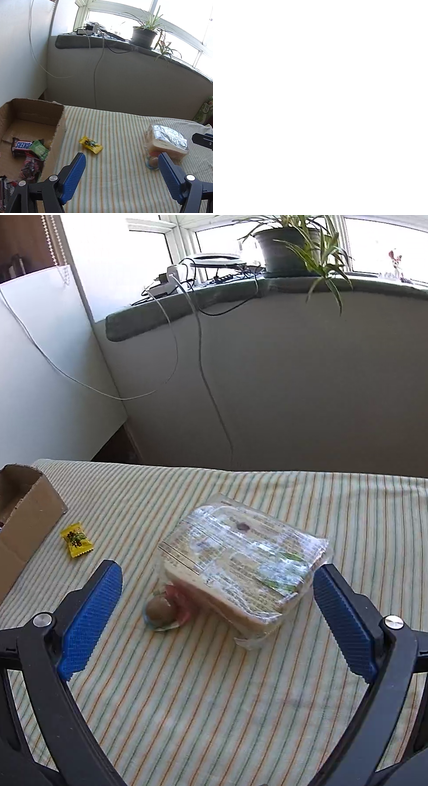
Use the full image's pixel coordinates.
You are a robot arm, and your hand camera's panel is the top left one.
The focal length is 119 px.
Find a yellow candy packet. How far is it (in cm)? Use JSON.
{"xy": [91, 144], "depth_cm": 23.5}
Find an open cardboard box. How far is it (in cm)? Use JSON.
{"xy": [57, 127], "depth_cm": 17.0}
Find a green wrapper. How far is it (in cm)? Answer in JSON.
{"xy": [39, 150], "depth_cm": 16.5}
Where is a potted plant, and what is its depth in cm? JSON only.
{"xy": [144, 34], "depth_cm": 49.8}
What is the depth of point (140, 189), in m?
0.196
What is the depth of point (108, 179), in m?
0.198
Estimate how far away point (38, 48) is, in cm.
35.8
